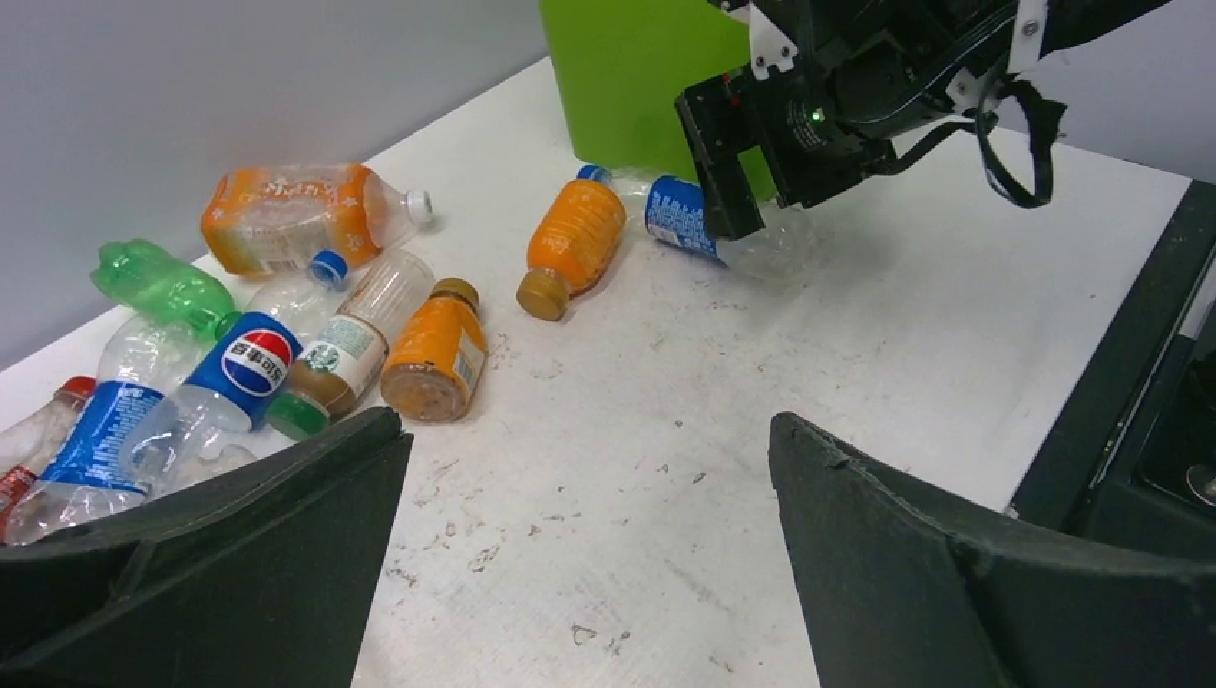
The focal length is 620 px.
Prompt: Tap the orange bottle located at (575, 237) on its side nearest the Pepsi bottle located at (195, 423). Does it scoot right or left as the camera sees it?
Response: right

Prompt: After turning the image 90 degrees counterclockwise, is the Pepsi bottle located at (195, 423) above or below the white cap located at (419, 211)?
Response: below

